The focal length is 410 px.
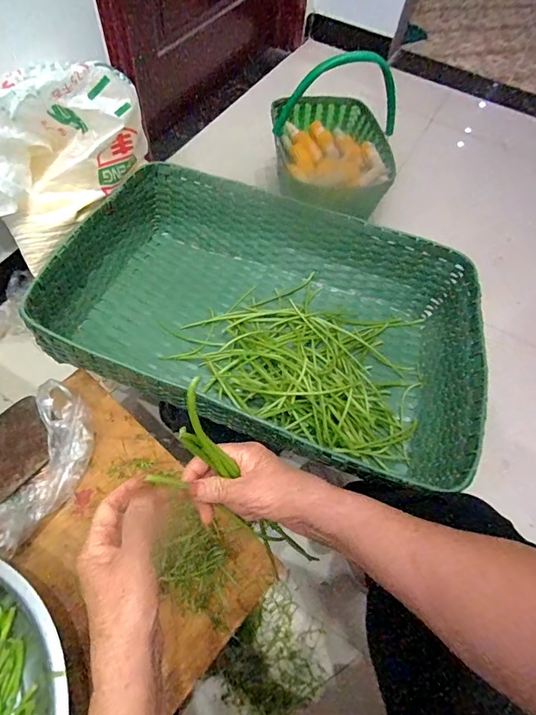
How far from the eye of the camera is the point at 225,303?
0.75 meters

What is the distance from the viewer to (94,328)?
2.251ft

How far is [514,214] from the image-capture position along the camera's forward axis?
54.69 inches

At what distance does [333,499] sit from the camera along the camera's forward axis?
33.7 cm

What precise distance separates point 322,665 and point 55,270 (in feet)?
2.48

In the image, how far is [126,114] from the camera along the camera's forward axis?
69.1cm

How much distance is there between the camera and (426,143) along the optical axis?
5.065ft

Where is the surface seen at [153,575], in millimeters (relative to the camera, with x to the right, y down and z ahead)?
(-80, 150, 285)

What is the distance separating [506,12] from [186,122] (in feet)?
4.90

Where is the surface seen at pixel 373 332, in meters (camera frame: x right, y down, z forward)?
(0.190, -0.047, 0.760)

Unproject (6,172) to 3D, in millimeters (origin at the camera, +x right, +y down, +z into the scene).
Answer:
(-433, -306, 649)

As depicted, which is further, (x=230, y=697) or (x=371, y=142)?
(x=371, y=142)

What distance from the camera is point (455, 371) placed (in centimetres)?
65.0

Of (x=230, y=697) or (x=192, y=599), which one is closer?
(x=192, y=599)

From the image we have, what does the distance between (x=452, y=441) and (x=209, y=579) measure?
1.217 feet

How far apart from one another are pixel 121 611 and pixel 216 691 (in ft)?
1.74

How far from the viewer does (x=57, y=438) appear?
507mm

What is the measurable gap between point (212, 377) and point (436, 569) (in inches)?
16.88

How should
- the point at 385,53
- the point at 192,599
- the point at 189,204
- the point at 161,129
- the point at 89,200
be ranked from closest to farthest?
the point at 192,599
the point at 89,200
the point at 189,204
the point at 161,129
the point at 385,53

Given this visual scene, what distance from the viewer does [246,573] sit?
517 millimetres

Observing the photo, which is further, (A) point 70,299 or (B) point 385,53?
(B) point 385,53

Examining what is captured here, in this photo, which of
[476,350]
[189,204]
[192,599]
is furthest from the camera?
[189,204]

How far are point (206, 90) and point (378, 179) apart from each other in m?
0.79
